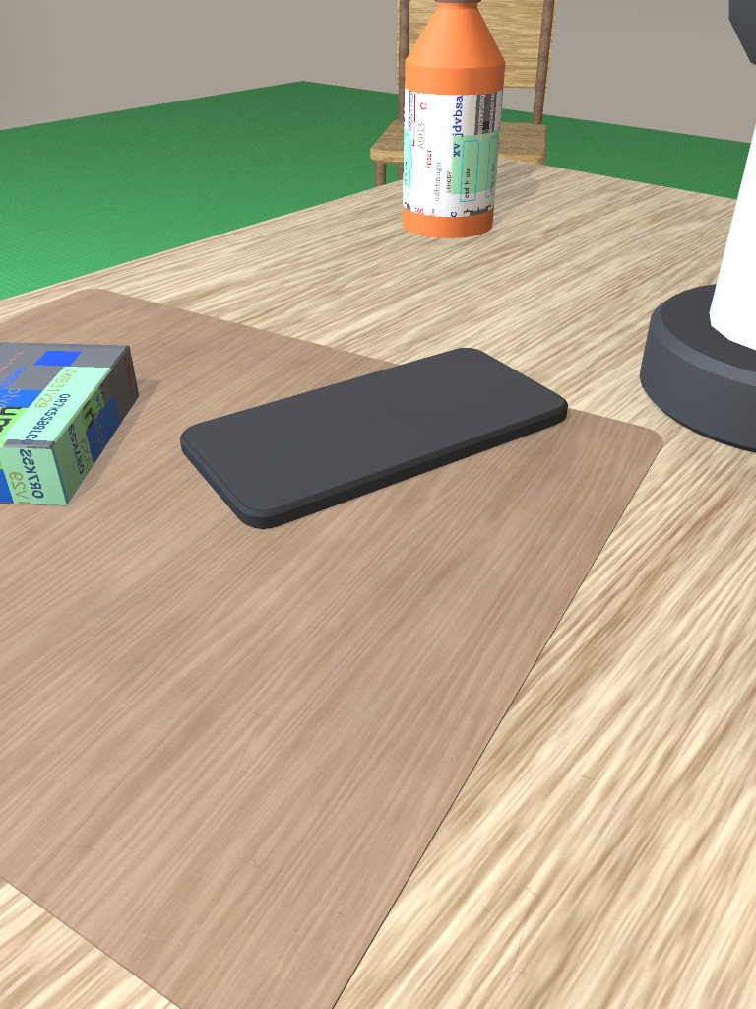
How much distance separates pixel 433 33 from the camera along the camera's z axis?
0.520m

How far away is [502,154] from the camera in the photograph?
1966mm

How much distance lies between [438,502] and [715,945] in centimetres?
17.3

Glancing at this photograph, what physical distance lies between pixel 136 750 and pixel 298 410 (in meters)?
0.175

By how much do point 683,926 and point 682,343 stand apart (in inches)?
9.54

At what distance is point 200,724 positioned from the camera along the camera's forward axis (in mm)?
223

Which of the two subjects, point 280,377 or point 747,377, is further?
point 280,377

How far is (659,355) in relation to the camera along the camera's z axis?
1.179 feet

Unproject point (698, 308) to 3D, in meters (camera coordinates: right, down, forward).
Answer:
(0.150, -0.091, 0.378)

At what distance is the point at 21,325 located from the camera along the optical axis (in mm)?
449

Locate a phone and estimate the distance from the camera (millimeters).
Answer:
(365, 434), 335 millimeters

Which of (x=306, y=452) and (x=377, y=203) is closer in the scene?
(x=306, y=452)

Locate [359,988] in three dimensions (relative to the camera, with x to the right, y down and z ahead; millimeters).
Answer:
(-4, 101, 168)

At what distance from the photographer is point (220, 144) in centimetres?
419.7

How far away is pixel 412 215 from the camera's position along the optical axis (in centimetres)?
58.2

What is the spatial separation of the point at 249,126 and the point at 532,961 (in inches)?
196.69

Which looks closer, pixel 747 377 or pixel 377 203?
pixel 747 377

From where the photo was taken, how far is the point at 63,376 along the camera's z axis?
338 mm
